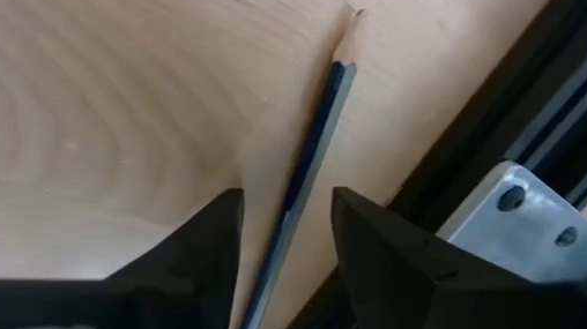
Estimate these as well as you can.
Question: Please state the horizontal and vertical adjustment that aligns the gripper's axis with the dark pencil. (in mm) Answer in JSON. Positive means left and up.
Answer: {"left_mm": -11, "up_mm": 40}

